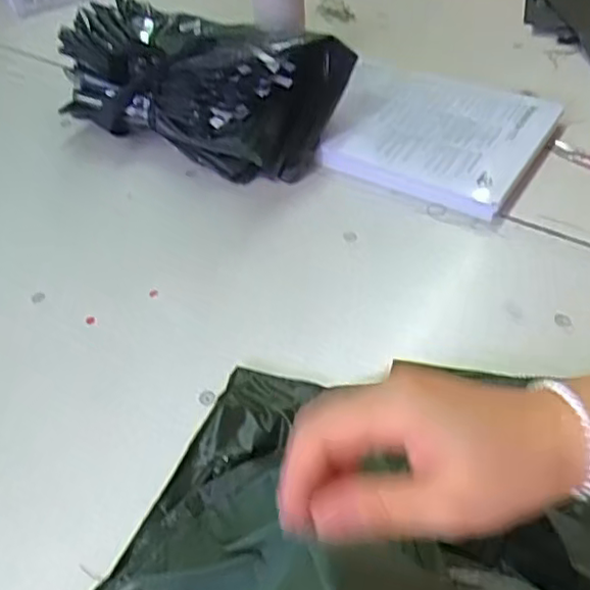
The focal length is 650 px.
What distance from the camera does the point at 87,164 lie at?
2.554ft

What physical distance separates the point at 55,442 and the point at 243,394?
165 millimetres

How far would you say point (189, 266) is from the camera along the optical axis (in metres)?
0.67

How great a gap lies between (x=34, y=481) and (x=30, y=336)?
0.15m

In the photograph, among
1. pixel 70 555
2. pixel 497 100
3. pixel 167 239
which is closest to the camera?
pixel 70 555

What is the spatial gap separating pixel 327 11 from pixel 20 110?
500mm

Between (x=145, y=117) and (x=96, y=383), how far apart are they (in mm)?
349

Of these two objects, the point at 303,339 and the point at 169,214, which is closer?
the point at 303,339

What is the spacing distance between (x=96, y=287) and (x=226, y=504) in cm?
29.5

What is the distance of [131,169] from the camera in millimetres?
774

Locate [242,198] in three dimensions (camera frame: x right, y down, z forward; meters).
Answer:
(-0.059, -0.108, 0.727)

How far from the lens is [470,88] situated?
0.80m

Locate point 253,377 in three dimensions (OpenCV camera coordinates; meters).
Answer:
(-0.036, 0.071, 0.560)

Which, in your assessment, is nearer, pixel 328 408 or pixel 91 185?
pixel 328 408

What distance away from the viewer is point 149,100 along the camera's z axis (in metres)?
0.76

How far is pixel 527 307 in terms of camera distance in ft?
1.98

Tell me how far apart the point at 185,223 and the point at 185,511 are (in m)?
0.34

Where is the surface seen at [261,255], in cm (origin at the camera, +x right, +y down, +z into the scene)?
(-3.5, -4.1, 67.9)

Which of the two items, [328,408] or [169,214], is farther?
[169,214]

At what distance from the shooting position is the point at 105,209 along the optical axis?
725 mm

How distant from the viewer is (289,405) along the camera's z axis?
53.6cm

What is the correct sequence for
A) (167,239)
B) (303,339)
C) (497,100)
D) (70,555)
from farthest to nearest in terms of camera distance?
(497,100), (167,239), (303,339), (70,555)

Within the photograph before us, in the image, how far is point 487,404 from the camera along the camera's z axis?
27.3cm
